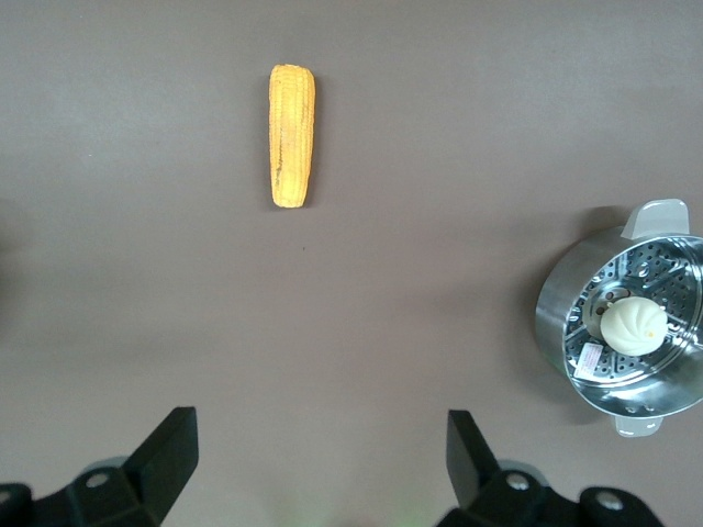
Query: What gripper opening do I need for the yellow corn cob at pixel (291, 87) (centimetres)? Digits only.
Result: 4.7
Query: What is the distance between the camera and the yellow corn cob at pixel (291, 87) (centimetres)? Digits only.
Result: 44.6
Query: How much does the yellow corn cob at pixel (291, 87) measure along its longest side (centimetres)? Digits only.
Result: 15.1
